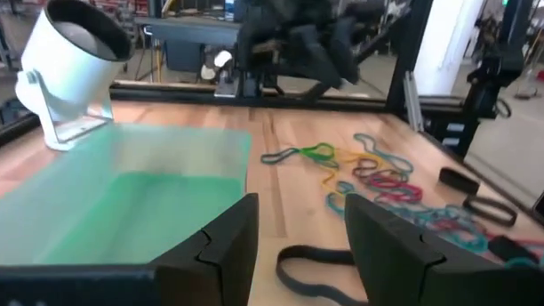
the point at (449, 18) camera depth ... 256.6 cm
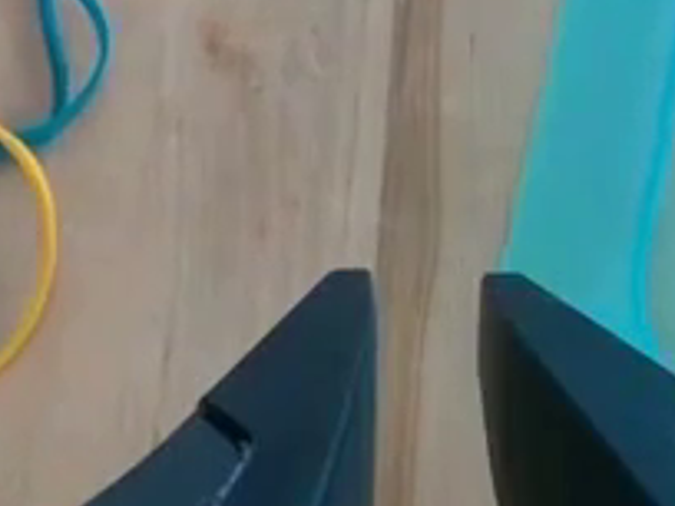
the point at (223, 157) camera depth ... 19.4 cm
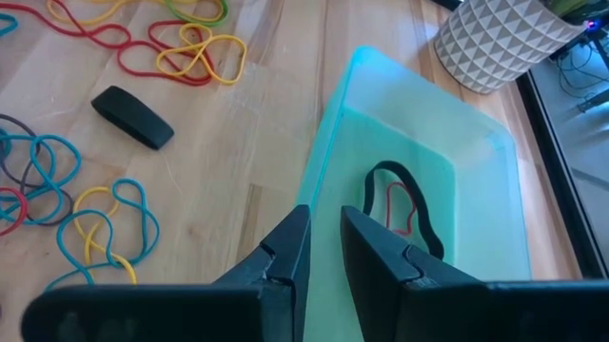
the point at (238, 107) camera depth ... 27.5 cm
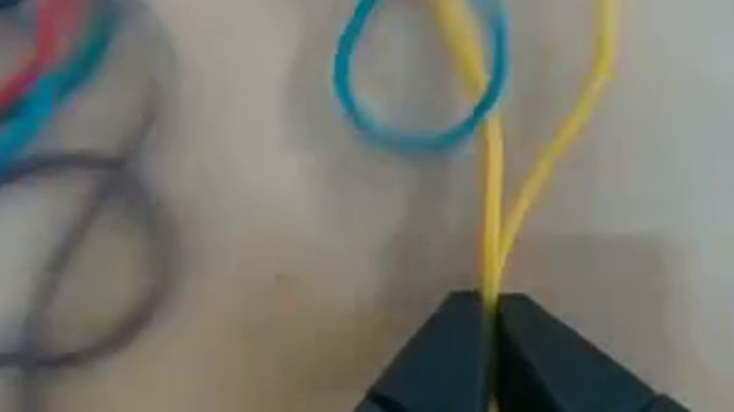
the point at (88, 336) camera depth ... 11.3 cm
